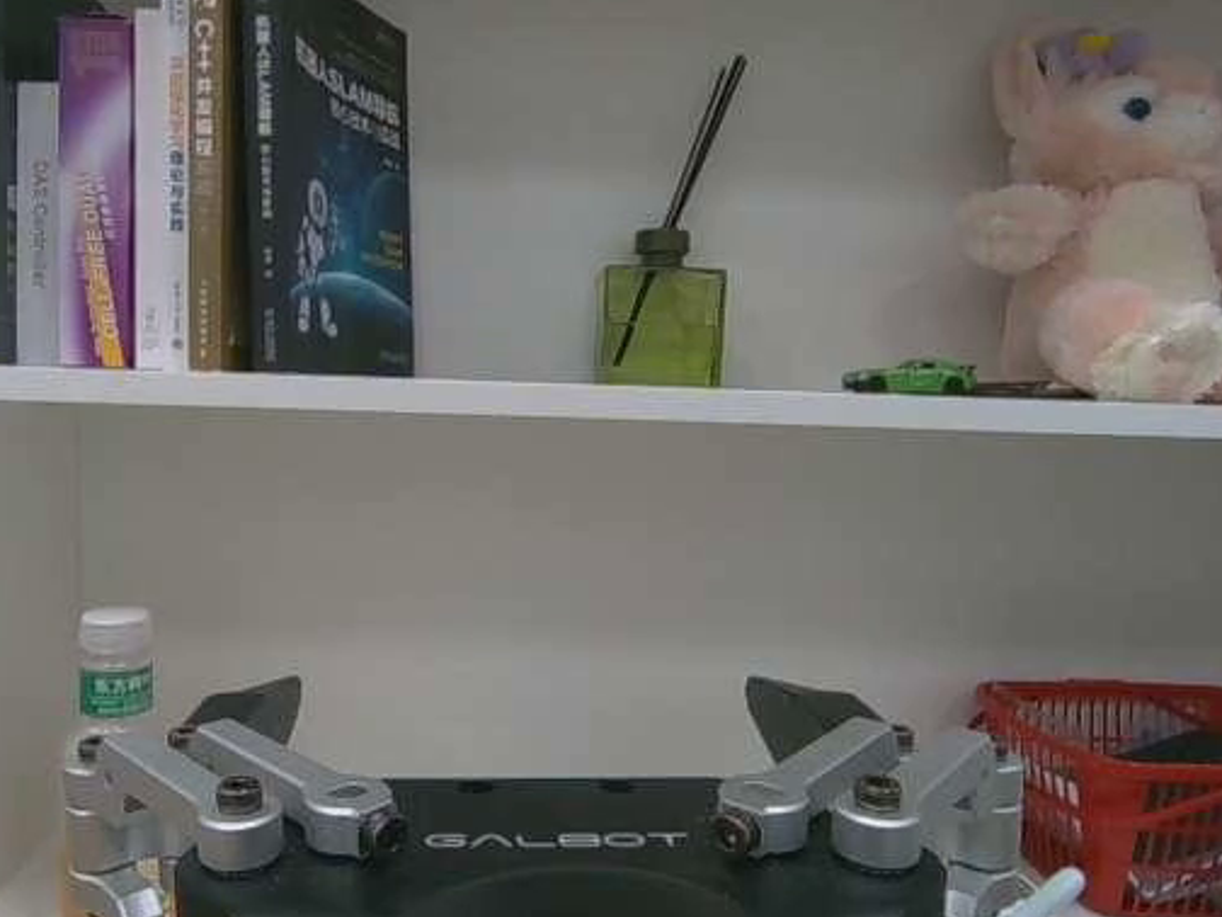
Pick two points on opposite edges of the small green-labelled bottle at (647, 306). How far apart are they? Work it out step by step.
Physical span ≈ 9.0 cm
Opposite edges: (601, 305), (722, 309)
Span in the image = √((722 - 601)² + (309 - 305)²) = 121 px
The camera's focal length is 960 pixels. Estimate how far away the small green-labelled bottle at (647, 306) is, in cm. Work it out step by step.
Distance = focal length × physical span / span in the image = 960 × 9.0 / 121 = 71.4 cm
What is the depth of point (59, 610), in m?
0.712
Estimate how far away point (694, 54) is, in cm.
72.3
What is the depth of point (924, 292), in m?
0.750
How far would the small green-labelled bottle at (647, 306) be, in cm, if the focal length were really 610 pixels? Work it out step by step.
Distance = focal length × physical span / span in the image = 610 × 9.0 / 121 = 45.4 cm
